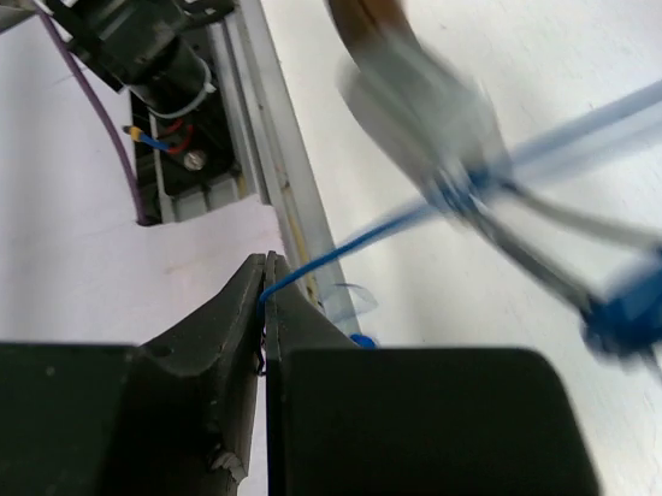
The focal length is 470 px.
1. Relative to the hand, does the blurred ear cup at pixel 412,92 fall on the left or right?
The answer is right.
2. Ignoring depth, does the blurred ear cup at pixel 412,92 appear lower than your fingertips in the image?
No.
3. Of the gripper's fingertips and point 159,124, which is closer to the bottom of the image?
The gripper's fingertips are closer to the bottom edge than point 159,124.
